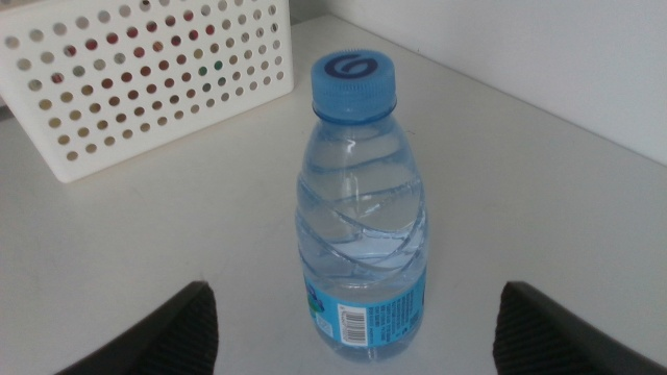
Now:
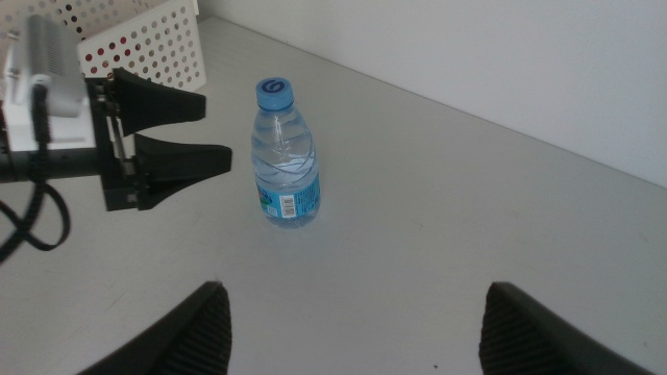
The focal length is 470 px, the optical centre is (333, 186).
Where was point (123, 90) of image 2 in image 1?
moved
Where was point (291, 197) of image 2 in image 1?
[361, 312]
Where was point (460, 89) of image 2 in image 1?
out of view
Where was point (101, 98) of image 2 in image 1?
moved
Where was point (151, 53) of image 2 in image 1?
[213, 32]
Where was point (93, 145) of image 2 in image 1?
moved
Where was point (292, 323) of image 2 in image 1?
out of view
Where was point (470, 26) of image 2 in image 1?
out of view
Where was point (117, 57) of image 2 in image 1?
[156, 28]
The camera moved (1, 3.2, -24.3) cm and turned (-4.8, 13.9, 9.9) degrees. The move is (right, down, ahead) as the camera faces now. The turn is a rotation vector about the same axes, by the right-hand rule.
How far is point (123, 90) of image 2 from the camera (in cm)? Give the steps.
Match in image 1: it moved, so can't triangulate
Depth ≈ 34.8 cm
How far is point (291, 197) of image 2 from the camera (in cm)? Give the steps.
Match in image 1: (361, 312)
Lens distortion: small
With the camera's turn undone = (361, 312) rotated by (4.8, -13.9, -9.9) degrees = (265, 275)
Shift in y = 275 - 197 = 78 px
Pixels from centre = 275 - 186 = 89 px
Depth = (focal length · move down - pixels from centre · move ahead) / shift = (470 · 3.2 - 89 · (-24.3)) / 78 = (1504 - (-2162.7)) / 78 = 3666.7 / 78 = 47.0 cm
